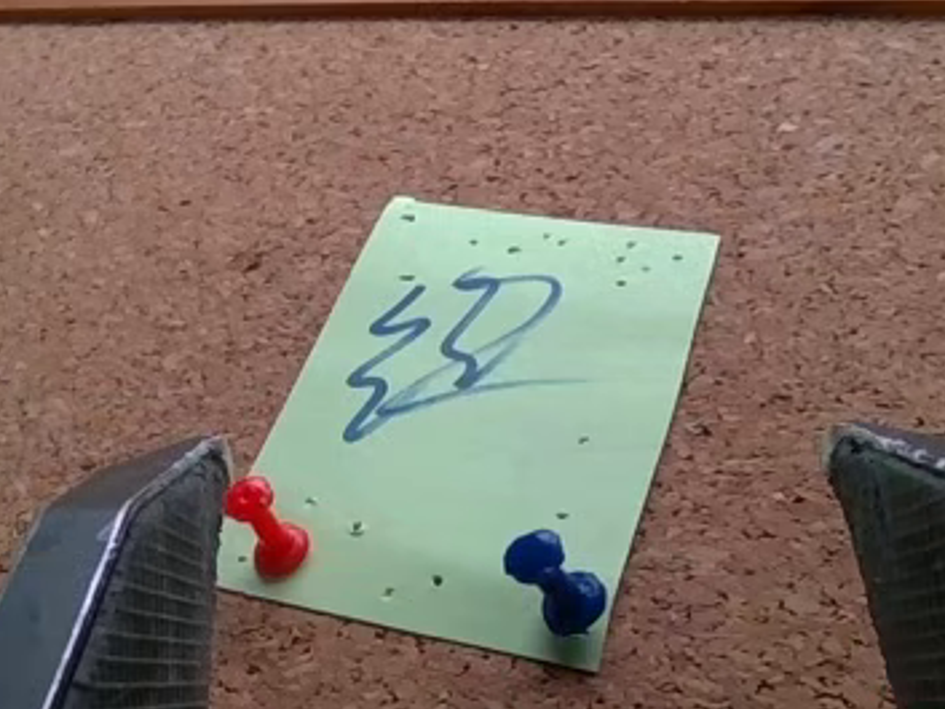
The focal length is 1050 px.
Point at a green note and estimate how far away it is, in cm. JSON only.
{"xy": [480, 416], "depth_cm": 14.4}
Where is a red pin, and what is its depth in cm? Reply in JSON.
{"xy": [266, 525], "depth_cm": 12.9}
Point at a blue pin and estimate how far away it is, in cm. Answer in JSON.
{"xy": [558, 581], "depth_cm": 11.7}
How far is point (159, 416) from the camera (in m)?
0.155
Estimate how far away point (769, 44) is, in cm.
18.8
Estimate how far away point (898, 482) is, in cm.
9.0
